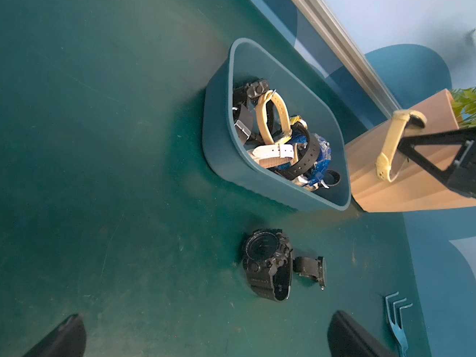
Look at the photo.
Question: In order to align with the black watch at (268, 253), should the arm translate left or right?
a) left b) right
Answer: b) right

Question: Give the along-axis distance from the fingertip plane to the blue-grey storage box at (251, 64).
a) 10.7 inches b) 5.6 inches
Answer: a) 10.7 inches

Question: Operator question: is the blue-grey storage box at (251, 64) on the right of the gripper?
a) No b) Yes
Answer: b) Yes

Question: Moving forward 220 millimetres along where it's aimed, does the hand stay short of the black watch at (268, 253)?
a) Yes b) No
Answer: b) No

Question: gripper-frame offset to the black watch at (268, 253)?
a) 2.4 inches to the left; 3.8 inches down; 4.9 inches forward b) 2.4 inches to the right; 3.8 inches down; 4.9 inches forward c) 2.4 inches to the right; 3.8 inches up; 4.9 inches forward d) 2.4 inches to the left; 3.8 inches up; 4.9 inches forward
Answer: b) 2.4 inches to the right; 3.8 inches down; 4.9 inches forward

